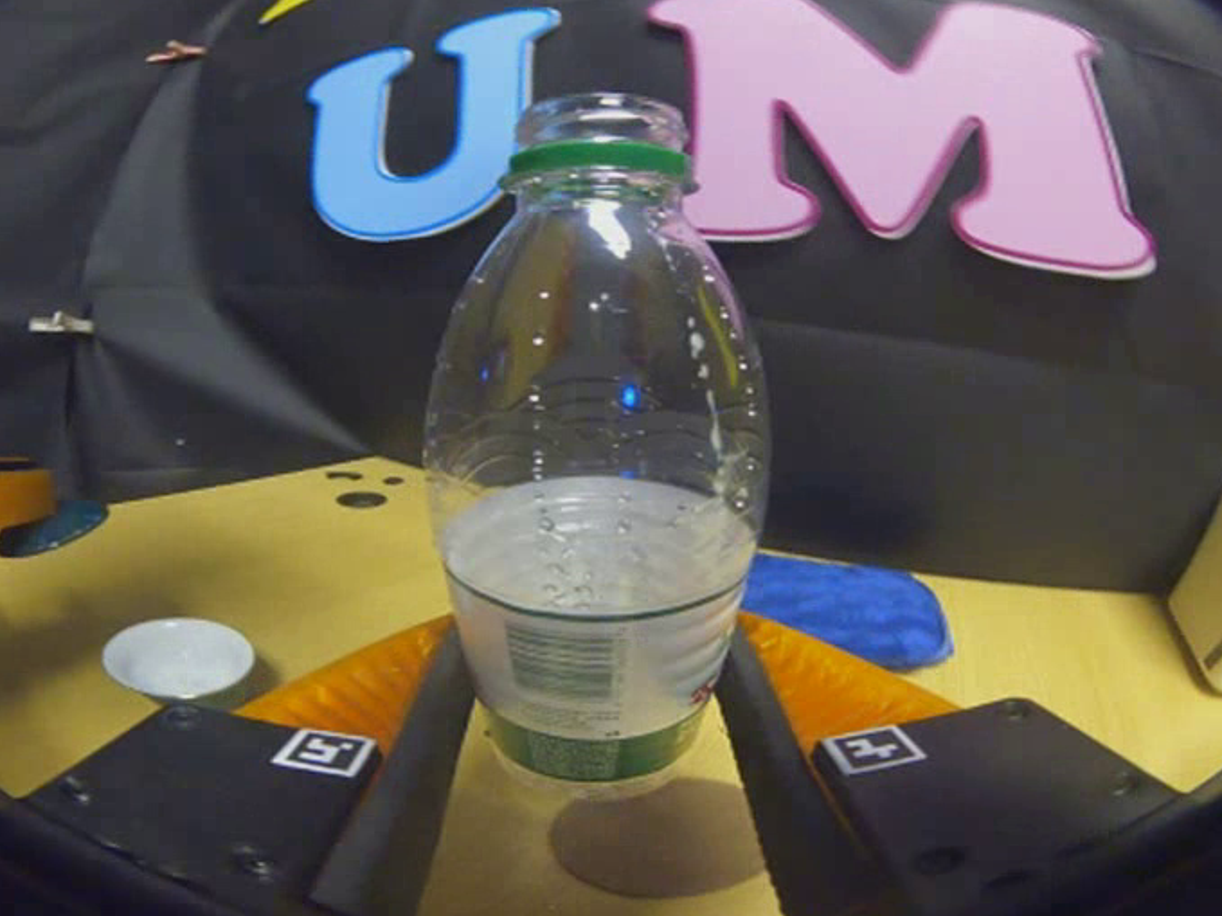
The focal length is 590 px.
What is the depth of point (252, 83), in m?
0.632
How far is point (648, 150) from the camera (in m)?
0.089
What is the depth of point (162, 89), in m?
0.618
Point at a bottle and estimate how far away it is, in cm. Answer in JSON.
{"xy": [594, 429], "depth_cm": 9.0}
